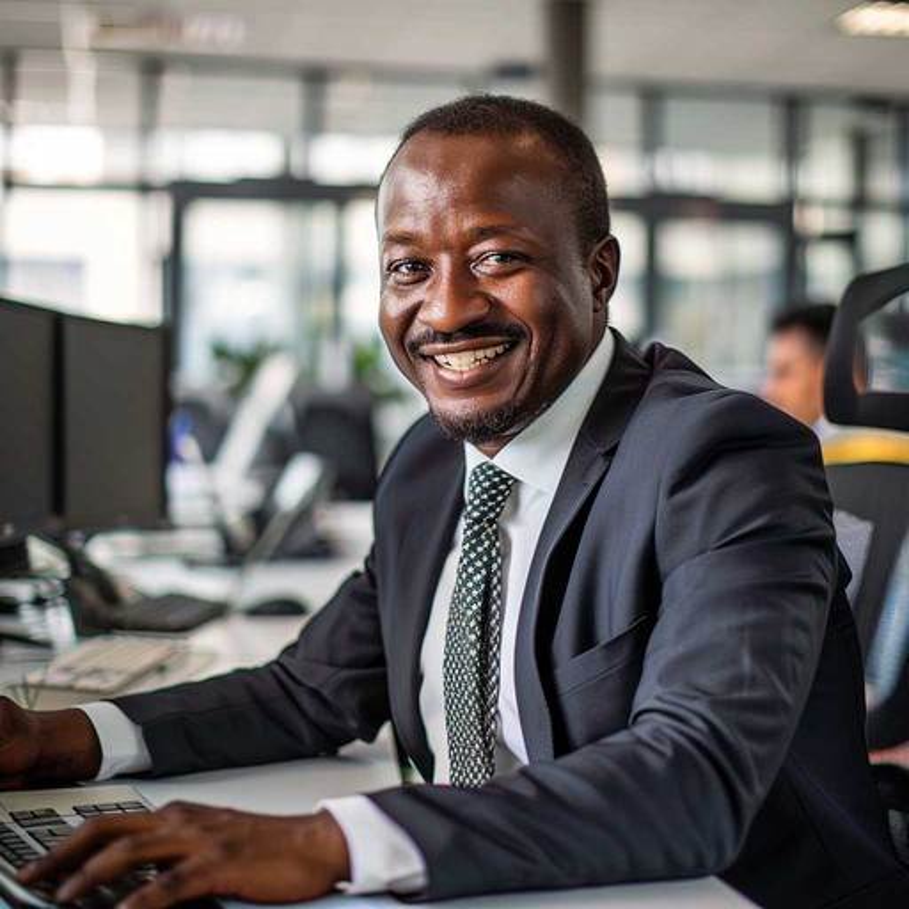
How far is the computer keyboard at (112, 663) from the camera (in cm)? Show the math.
Edge pixels: (27, 682), (178, 645)
Actual size ≈ 21.3 cm
Size in pixels = √((178 - 27)² + (682 - 645)²) = 155 px
Focal length ≈ 1290 px
Depth = focal length × actual size / size in pixels = 1290 × 21.3 / 155 = 177.3 cm
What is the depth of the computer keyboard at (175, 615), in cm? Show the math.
Edge pixels: (111, 613), (224, 613)
Actual size ≈ 20.0 cm
Size in pixels = 224 - 111 = 113 px
Depth = focal length × actual size / size in pixels = 1290 × 20.0 / 113 = 228.3 cm
